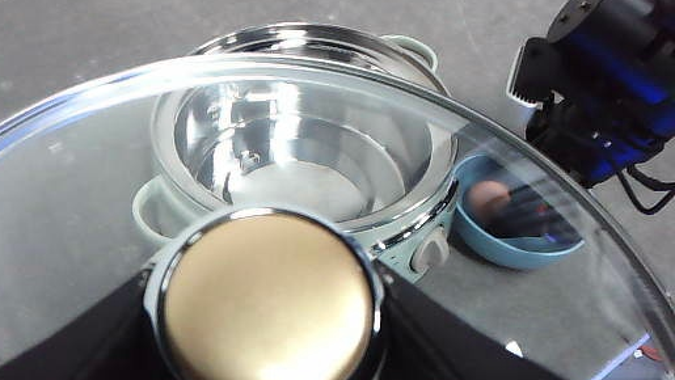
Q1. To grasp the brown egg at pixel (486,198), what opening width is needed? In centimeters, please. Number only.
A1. 3.5

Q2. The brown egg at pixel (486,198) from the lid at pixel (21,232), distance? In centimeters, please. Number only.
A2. 39.5

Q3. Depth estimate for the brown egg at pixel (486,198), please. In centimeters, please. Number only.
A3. 48.9

